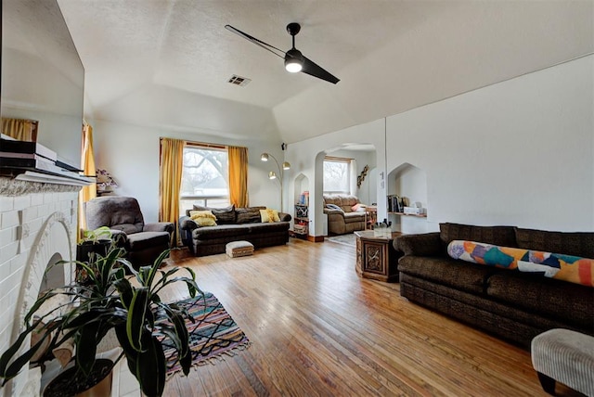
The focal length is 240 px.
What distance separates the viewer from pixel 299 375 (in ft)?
5.44

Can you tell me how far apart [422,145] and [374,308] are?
2705 mm

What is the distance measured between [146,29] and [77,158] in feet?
5.14

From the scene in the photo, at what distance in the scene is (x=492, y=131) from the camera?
124 inches

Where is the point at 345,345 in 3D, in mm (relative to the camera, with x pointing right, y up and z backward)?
(401, -1211, -1974)

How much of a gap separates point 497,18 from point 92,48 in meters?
4.45

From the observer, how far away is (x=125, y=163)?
4988mm

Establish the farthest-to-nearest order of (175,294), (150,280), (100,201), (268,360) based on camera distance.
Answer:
(100,201), (175,294), (268,360), (150,280)

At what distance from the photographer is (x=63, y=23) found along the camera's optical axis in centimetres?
180

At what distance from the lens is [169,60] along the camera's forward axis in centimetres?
344

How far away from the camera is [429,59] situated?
314 cm

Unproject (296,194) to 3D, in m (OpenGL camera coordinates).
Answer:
(-0.01, 0.12, -6.93)

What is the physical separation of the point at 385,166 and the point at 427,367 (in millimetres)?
3324

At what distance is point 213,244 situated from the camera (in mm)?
4820

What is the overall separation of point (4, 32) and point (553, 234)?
159 inches

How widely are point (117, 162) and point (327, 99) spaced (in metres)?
4.43

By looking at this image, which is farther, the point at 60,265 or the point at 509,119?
the point at 509,119

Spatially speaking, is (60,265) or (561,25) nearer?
(60,265)

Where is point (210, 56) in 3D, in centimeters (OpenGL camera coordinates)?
(-120, 198, -333)

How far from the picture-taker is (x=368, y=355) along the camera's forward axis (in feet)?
6.06

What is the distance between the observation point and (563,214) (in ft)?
8.65

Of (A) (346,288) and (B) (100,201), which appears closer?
(A) (346,288)

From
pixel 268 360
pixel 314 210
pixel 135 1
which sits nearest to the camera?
pixel 268 360
